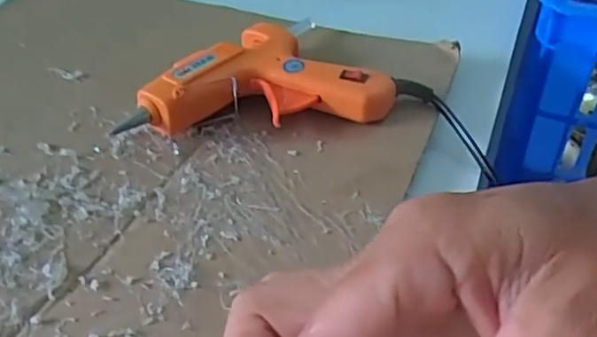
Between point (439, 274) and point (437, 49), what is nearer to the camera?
point (439, 274)

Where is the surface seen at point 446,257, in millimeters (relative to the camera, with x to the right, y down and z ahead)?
(36, 22, 152)

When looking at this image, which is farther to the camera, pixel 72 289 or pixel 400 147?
pixel 400 147

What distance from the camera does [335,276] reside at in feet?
0.581

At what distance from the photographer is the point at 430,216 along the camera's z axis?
15.7 cm

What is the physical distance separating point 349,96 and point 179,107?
0.317ft

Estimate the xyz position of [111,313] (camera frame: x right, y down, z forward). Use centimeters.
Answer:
(-8.0, 6.2, 26.6)

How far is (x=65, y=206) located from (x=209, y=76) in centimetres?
10.7

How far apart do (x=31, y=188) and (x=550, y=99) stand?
0.374m

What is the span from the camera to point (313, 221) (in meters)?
0.303

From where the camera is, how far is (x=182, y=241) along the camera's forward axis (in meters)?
0.298

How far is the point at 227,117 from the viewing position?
365mm

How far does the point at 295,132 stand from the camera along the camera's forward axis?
0.356 m

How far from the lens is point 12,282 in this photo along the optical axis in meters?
0.281

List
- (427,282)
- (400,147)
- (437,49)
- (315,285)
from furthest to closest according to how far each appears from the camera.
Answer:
(437,49) > (400,147) > (315,285) > (427,282)

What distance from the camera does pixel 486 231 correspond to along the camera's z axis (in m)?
0.153

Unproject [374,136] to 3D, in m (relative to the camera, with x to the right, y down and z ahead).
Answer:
(0.043, -0.018, 0.353)

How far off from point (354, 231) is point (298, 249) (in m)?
0.028

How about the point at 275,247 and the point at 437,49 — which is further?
the point at 437,49

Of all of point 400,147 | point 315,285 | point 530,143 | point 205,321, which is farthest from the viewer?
point 530,143

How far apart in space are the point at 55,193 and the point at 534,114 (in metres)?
0.363

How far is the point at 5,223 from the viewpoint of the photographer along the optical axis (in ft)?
1.015

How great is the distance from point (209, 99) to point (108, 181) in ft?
0.238
